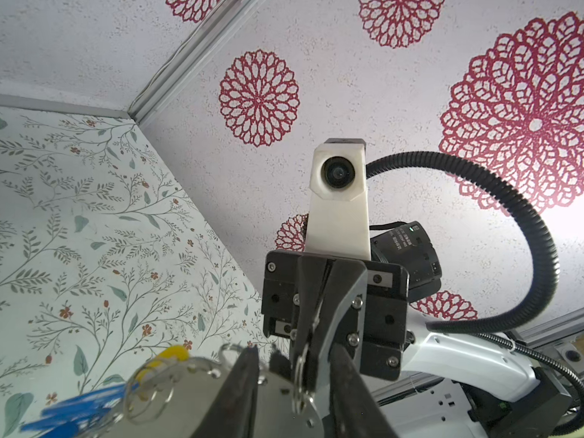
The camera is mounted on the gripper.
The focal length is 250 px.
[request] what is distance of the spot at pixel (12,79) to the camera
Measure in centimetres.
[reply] 40.9 cm
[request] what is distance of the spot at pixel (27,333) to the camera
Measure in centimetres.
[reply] 27.9 cm
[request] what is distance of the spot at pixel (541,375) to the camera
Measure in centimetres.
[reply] 30.3 cm
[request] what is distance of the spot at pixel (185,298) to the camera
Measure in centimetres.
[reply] 48.3 cm
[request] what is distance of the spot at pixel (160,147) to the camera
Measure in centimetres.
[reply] 70.5 cm
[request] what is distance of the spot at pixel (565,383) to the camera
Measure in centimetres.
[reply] 30.0 cm
